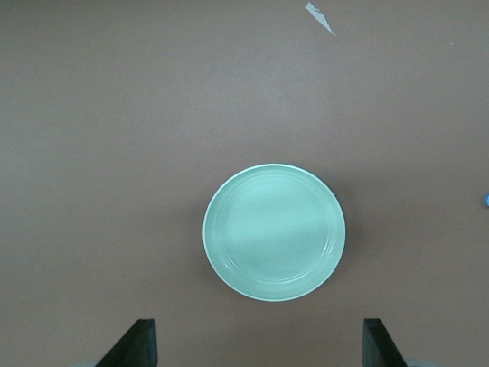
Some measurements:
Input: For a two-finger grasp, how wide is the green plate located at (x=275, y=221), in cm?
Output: 19.8 centimeters
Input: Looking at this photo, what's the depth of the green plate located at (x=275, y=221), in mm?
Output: 505 millimeters
